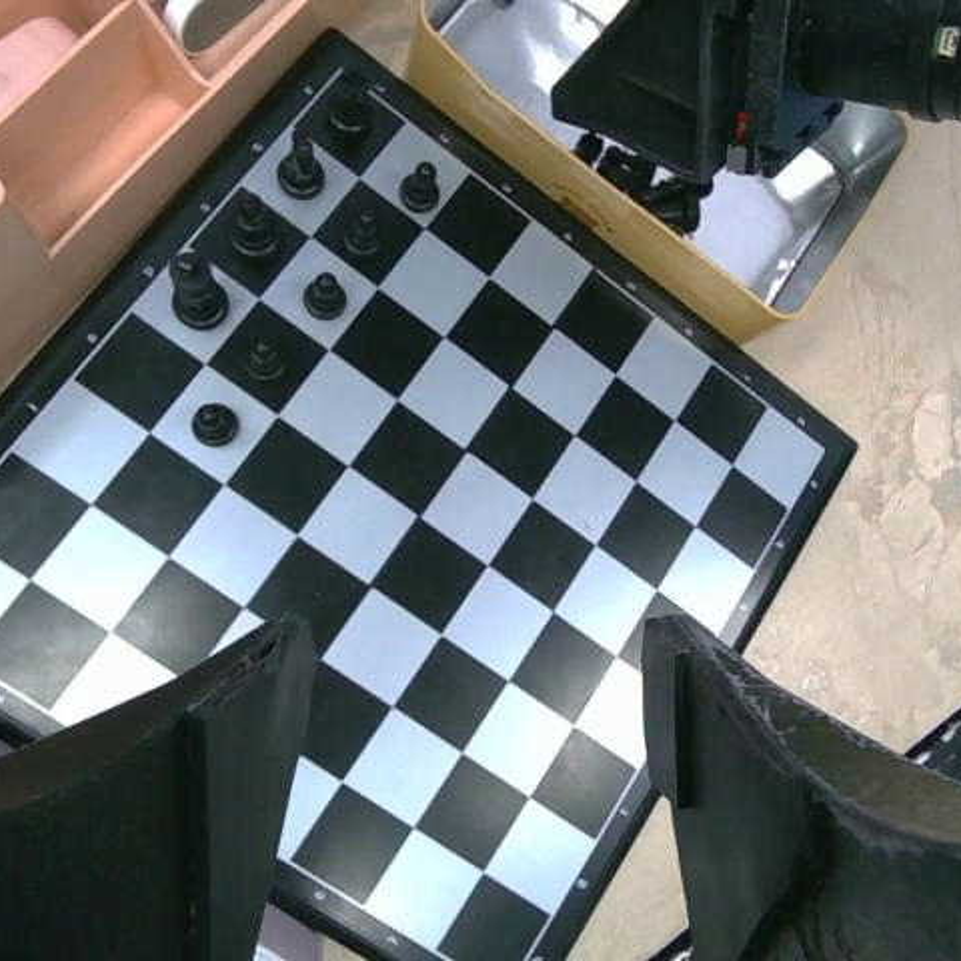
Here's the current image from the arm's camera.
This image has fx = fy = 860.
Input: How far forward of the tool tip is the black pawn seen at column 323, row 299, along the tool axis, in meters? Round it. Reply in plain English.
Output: The axial distance from the jaws to the black pawn seen at column 323, row 299 is 0.18 m.
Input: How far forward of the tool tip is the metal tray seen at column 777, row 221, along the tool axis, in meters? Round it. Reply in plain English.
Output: The axial distance from the jaws to the metal tray seen at column 777, row 221 is 0.28 m.
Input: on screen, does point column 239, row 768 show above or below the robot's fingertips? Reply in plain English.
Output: Point column 239, row 768 appears below the robot's fingertips in the camera image.
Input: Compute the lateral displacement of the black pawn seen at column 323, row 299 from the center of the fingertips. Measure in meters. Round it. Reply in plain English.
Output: Measured left/right from the fingertips, the black pawn seen at column 323, row 299 sits 0.07 m to the left.
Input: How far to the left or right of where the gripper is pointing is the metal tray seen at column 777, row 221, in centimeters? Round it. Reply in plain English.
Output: Measured left/right from the fingertips, the metal tray seen at column 777, row 221 sits 12 cm to the right.
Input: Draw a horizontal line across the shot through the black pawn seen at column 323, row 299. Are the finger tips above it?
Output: No.
